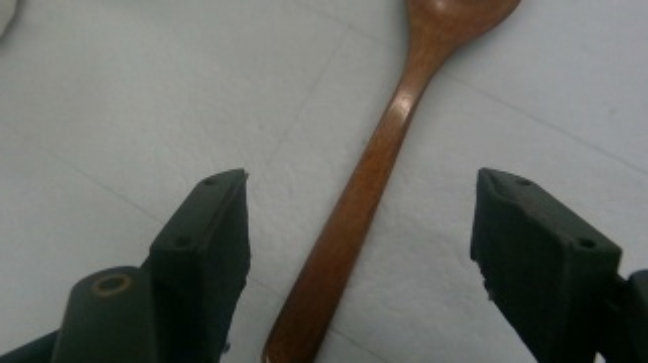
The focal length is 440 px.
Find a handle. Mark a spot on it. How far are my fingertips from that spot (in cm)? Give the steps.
Where the fingertips would meet: at (356, 202), depth ≈ 11.2 cm
Handle: at (297, 333), depth ≈ 13.8 cm
Forward = object depth − fingertip depth = 13.8 − 11.2 = 2.6 cm
Right of the fingertips ≈ -1.7 cm
Down from the fingertips ≈ 4.3 cm
Straight-line distance = √(forward² + right² + down²) = √(2.6² + (-1.7)² + 4.3²) = 5.3 cm
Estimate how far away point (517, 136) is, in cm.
14.6
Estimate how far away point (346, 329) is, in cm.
14.1
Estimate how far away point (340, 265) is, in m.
0.14
